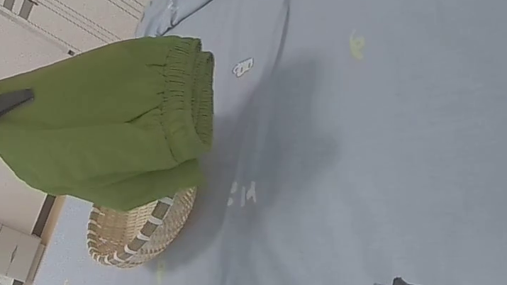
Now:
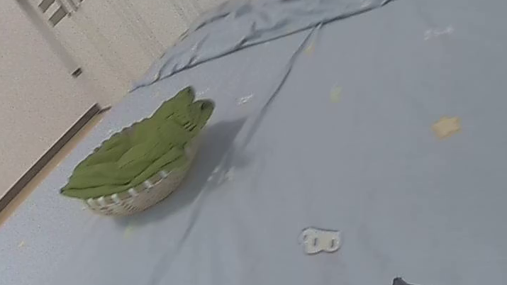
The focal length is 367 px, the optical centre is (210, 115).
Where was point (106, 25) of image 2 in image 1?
[76, 0]
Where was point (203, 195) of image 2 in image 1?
[228, 225]
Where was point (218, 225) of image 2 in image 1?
[256, 274]
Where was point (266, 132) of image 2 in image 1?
[282, 119]
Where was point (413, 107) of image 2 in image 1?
[480, 64]
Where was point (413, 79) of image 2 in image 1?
[465, 13]
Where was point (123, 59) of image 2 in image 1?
[107, 28]
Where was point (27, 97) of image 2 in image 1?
hidden
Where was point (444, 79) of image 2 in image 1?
out of view
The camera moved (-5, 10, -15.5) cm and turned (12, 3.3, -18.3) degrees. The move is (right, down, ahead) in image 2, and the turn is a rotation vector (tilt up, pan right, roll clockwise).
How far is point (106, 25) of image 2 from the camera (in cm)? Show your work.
In image 1: (76, 0)
Lens distortion: too large to triangulate
Depth: about 218.9 cm
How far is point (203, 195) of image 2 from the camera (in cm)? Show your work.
In image 1: (228, 225)
Lens distortion: small
Corrected for the turn = (228, 225) rotated by (-12, -3.3, 18.3) degrees = (156, 311)
Shift in y = 311 - 195 = 116 px
Pixels from centre = 311 - 115 = 196 px
Depth = (focal length * move down - pixels from centre * move ahead) / shift = (367 * 10 - 196 * (-15.5)) / 116 = (3670 - (-3038)) / 116 = 6708 / 116 = 57.8 cm
